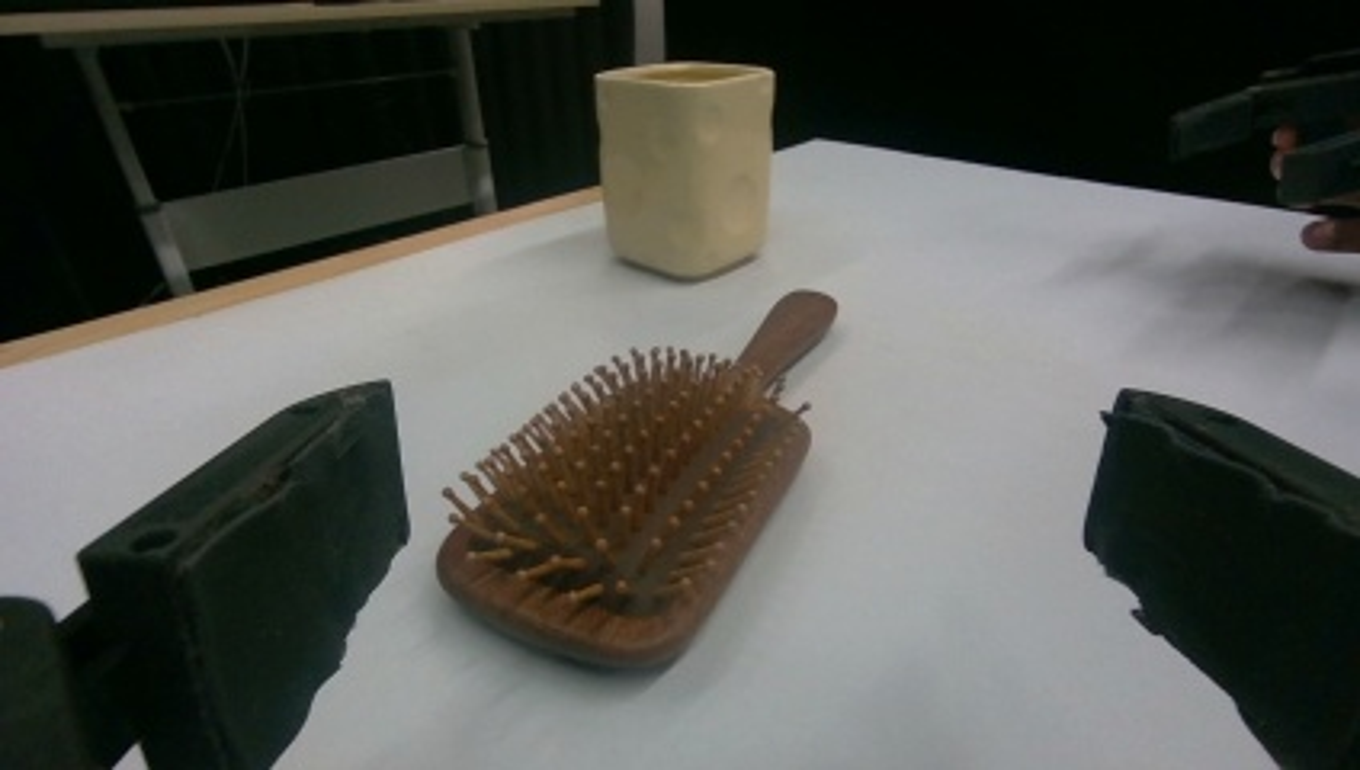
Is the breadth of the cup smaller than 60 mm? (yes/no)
No.
